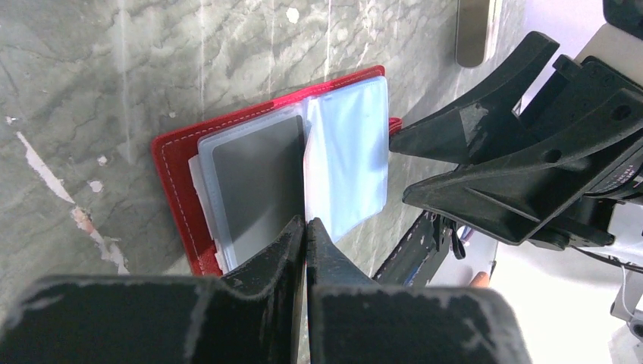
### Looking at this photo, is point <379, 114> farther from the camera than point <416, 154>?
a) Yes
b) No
b)

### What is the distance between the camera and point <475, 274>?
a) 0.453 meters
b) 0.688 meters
b)

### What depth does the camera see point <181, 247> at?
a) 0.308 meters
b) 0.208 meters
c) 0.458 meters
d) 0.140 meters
d)

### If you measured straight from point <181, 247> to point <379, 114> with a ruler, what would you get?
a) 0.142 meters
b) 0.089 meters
a)

